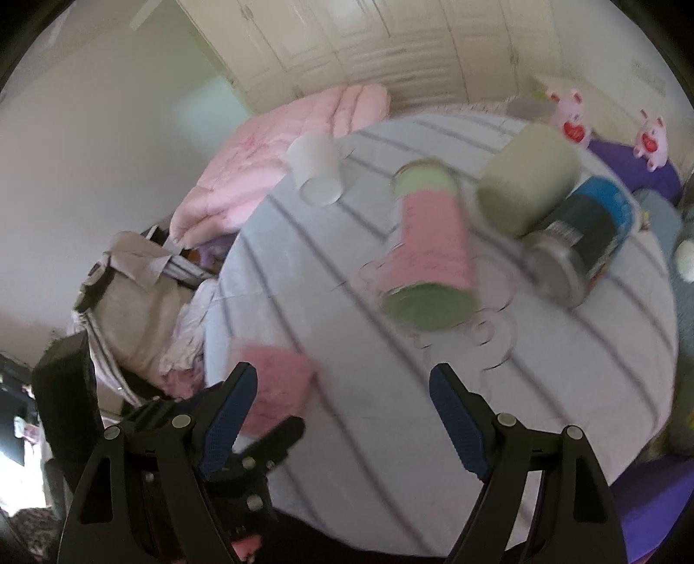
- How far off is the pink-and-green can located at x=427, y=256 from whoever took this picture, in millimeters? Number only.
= 153
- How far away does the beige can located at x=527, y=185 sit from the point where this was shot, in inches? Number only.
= 6.2
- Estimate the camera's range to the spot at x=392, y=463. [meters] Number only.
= 0.156
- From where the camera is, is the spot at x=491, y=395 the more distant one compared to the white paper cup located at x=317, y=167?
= no
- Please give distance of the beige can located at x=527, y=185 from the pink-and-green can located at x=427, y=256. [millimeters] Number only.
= 113
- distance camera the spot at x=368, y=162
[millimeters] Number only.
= 338
